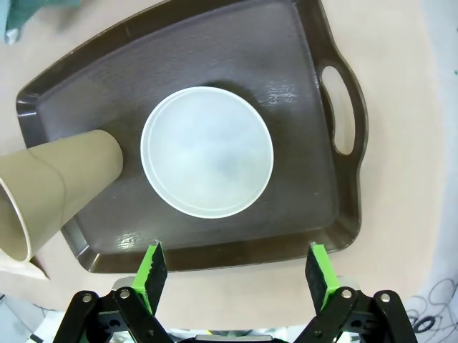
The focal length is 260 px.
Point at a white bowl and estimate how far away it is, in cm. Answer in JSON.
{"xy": [207, 150], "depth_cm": 25.8}
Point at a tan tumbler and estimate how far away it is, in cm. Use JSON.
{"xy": [51, 179], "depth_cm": 16.8}
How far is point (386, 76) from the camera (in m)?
0.213
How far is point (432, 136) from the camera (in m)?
0.223
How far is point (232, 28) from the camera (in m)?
0.220
